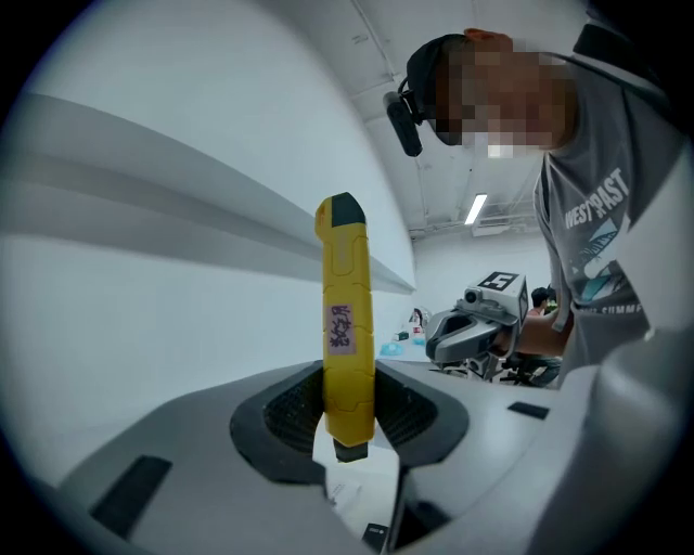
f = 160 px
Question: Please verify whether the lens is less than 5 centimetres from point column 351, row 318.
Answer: nope

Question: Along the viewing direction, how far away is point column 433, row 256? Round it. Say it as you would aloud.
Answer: four hundred fifteen centimetres

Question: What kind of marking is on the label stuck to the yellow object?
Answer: Dark handwritten-looking characters

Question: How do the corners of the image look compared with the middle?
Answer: Dark, with black vignetting

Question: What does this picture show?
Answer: A fisheye view of a gripper's dark jaws holding a yellow tool-like object upright, with a person in a cap and gray printed T-shirt standing to the right in a white room.

